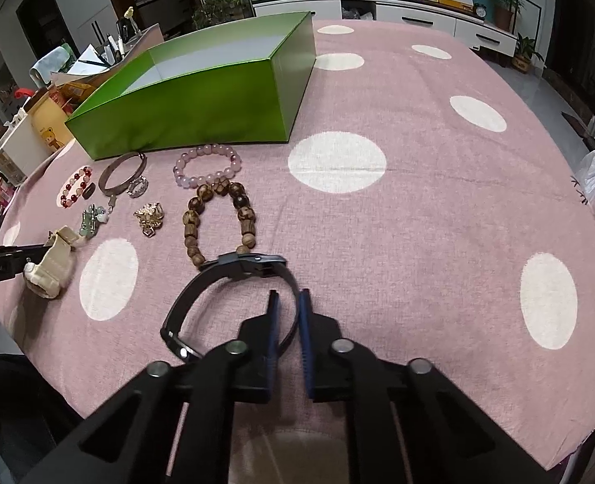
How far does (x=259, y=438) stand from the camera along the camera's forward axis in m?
0.098

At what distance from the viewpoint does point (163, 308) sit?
13.9 cm

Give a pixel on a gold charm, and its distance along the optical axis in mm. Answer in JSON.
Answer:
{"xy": [150, 216], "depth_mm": 161}

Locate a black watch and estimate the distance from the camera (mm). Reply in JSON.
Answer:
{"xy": [251, 263], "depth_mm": 132}

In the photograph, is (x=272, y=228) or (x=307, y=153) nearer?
(x=272, y=228)

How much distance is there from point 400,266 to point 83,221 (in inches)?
10.16

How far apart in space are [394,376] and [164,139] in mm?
253

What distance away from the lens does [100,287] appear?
15.1cm

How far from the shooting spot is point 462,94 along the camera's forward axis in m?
0.216

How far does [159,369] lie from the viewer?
0.218ft

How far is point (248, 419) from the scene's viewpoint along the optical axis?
10.3 centimetres

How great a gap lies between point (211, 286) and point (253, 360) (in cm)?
7.4

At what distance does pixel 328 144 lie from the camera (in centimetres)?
18.8

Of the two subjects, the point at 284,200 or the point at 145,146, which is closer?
the point at 284,200

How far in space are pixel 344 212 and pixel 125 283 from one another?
0.522ft

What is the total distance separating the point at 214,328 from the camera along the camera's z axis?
0.130 meters

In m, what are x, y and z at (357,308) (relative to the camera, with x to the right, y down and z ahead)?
(0.031, 0.034, 0.125)

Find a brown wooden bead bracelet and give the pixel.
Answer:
[219, 216]

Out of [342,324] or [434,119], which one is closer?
[342,324]

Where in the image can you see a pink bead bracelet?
(205,165)

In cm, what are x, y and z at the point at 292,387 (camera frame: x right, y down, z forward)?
(-0.2, 7.1, 11.0)
